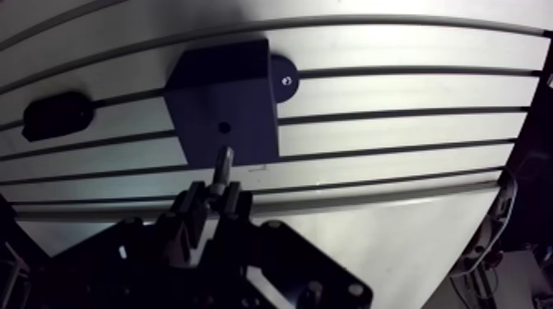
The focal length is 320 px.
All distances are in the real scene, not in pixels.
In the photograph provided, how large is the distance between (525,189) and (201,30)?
2641mm

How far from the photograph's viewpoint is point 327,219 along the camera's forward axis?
1.327 ft

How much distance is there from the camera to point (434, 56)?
0.833ft

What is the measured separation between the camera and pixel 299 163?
0.35 meters

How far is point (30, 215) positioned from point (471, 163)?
0.69 metres

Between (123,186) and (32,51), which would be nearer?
(32,51)

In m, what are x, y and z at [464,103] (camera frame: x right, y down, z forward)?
(0.205, -0.063, 0.289)

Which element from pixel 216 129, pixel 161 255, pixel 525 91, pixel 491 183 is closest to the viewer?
pixel 161 255

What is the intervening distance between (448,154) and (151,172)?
1.183 ft

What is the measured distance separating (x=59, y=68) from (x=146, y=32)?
0.12 m

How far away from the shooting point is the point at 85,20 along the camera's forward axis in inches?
8.87

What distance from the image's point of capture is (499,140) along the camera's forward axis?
1.081 ft

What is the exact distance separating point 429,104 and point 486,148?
0.12 metres

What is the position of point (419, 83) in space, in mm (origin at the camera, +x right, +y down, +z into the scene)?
(142, -77, 276)

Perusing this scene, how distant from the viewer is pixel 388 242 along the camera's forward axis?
0.45 metres

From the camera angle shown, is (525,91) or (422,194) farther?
(422,194)

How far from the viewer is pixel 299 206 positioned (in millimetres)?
393

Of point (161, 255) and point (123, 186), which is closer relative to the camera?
point (161, 255)

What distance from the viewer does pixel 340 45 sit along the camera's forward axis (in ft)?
0.83

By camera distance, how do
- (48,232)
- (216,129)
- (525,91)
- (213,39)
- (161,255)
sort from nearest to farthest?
(161,255) < (216,129) < (213,39) < (525,91) < (48,232)

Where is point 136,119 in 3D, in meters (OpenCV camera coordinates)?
(-0.142, -0.045, 0.304)

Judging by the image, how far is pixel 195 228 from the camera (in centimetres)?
15.0

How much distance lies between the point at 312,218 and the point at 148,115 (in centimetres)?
23.7
